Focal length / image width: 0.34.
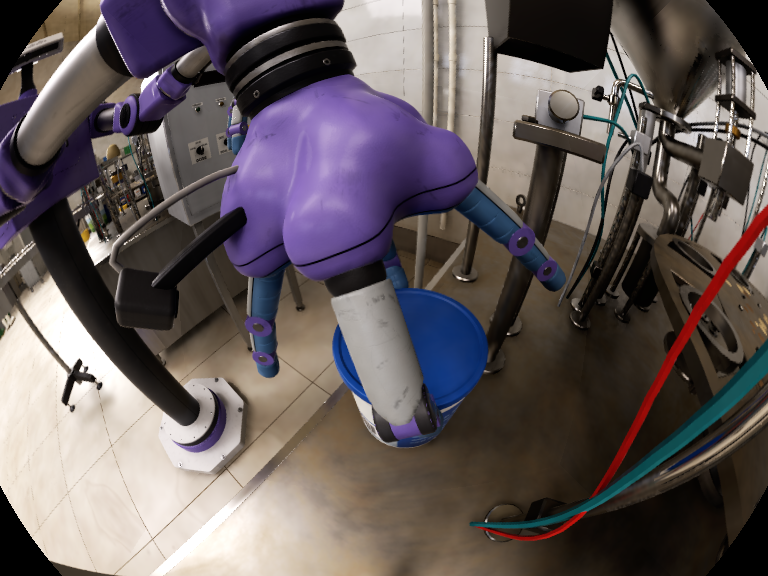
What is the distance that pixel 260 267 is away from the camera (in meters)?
0.105

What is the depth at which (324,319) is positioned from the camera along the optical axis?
1.503 metres

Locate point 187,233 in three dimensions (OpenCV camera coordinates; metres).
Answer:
(-1.059, -0.294, 1.104)

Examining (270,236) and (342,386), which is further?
(342,386)

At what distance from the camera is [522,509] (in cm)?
18.0

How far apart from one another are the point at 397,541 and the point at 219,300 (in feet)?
5.402

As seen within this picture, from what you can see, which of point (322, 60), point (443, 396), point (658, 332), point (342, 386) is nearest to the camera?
point (322, 60)

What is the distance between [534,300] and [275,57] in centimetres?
51.6

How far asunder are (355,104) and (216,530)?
382mm

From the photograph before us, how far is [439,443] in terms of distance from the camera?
0.258m

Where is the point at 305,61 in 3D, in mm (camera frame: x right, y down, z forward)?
(-29, -85, 68)

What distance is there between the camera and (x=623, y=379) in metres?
0.283

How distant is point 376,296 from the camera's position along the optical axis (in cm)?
8.6

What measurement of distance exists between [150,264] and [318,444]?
136.2cm

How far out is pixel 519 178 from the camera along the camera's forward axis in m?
1.291

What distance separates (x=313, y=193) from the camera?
7.3 centimetres

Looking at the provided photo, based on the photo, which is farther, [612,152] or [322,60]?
[612,152]

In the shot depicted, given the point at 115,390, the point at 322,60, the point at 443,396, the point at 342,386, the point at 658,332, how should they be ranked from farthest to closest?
the point at 115,390 → the point at 658,332 → the point at 342,386 → the point at 443,396 → the point at 322,60

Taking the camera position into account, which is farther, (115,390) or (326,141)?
(115,390)

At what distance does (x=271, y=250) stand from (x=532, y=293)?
49.7 cm

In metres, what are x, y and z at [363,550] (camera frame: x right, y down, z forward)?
(-0.020, 0.257, 0.162)

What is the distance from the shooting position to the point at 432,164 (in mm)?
85

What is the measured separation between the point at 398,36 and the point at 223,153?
4.370ft
